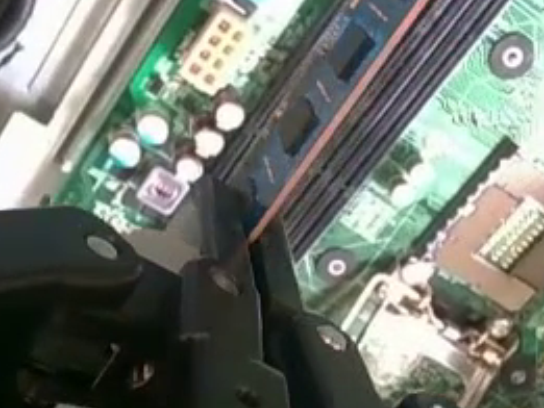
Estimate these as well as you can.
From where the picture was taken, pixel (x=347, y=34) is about 6.5 inches away.
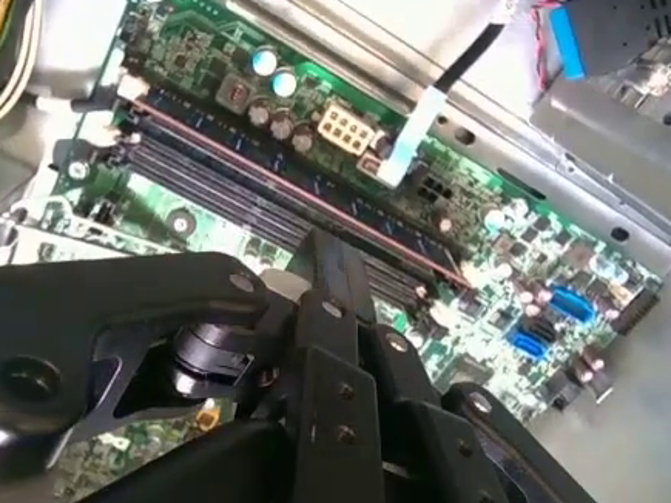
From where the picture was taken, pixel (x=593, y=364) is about 10.8 inches away.
